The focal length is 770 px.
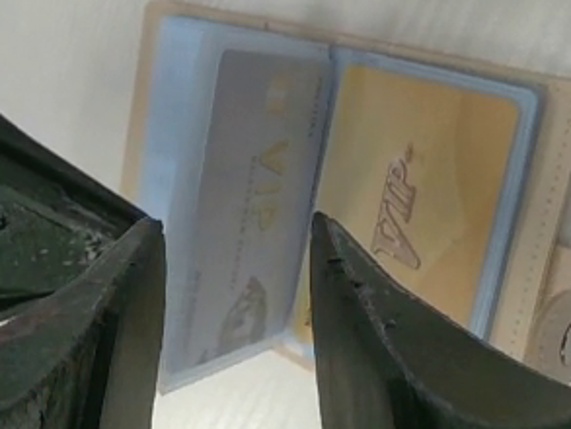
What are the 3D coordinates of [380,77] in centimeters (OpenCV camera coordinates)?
(2.8, -4.0, 22.0)

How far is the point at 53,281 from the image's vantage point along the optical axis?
177mm

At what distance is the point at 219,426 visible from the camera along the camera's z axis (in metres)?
0.275

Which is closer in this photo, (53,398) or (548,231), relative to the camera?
(53,398)

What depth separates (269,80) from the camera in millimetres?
200

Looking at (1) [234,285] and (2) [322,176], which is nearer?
(1) [234,285]

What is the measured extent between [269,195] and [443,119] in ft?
0.170

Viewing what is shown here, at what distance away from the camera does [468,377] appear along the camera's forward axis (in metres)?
0.080

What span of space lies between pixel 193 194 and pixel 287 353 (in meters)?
0.082

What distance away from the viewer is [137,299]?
111 millimetres

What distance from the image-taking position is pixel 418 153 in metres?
0.214

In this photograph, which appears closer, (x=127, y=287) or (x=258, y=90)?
(x=127, y=287)

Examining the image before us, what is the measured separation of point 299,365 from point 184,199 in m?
0.087

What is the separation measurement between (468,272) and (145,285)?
4.48 inches

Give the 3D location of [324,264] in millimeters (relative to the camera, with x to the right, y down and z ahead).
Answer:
(6, 8, 125)

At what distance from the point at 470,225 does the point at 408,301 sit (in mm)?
109

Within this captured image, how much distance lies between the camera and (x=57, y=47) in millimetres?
314

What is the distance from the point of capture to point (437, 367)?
82mm

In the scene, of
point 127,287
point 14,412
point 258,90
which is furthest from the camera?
point 258,90

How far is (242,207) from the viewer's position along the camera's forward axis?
0.203 m

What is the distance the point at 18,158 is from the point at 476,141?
0.117 metres

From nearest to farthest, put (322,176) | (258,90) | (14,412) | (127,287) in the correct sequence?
1. (14,412)
2. (127,287)
3. (258,90)
4. (322,176)

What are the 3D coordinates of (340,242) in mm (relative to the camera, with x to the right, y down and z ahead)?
(9, 4, 129)
